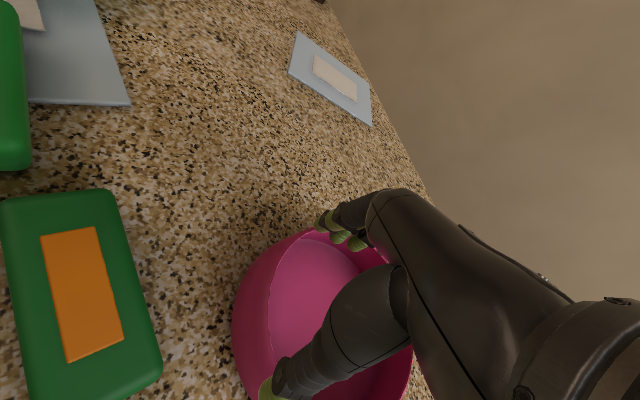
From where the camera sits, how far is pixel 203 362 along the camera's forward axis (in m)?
0.198

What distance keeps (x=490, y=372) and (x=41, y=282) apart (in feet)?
0.674

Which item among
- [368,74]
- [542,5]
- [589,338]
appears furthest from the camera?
[368,74]

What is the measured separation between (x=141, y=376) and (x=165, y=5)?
0.401 metres

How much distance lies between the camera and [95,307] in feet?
0.499

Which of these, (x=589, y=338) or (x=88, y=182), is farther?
(x=88, y=182)

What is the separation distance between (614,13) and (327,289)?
1081 mm

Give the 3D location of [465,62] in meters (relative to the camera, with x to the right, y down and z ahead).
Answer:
(0.542, -0.512, 1.012)

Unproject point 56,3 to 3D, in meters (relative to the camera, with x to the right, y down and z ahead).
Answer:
(-0.243, -0.181, 0.250)

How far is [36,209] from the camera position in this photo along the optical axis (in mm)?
157

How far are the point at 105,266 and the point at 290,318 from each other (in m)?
0.149

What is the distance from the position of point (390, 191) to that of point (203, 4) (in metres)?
0.419

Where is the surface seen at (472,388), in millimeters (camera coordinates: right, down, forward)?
(34, 42, 61)

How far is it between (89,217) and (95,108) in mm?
121

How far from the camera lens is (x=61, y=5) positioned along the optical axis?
252mm

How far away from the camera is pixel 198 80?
31.5cm

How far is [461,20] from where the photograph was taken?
101.0 centimetres

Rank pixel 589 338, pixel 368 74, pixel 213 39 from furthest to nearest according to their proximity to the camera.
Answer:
pixel 368 74
pixel 213 39
pixel 589 338

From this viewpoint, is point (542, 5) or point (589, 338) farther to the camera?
point (542, 5)

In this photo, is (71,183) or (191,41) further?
(191,41)

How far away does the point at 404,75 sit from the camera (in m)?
1.197

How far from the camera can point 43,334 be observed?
0.451 ft

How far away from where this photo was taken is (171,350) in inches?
7.50
